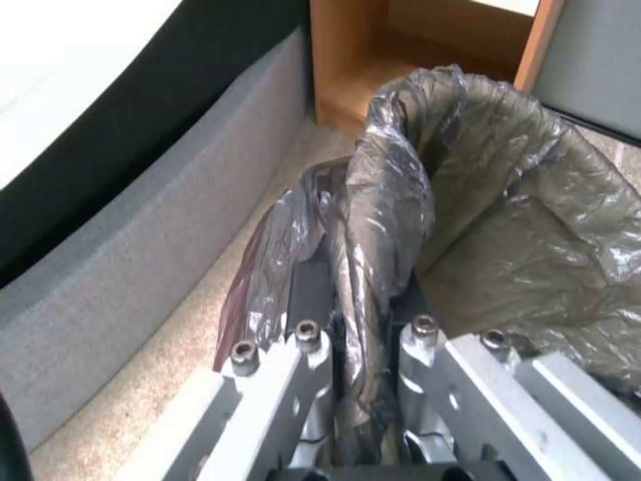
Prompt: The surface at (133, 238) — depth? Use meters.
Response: I'd say 0.460 meters.

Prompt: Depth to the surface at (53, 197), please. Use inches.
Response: Roughly 14.9 inches from the viewpoint.

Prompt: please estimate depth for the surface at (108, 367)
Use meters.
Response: Maybe 0.504 meters.

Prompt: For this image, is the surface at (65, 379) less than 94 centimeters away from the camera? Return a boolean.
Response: true

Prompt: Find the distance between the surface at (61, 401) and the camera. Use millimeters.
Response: About 463 millimeters from the camera.

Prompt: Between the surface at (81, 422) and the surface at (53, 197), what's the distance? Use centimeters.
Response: Close to 27.2 centimeters.

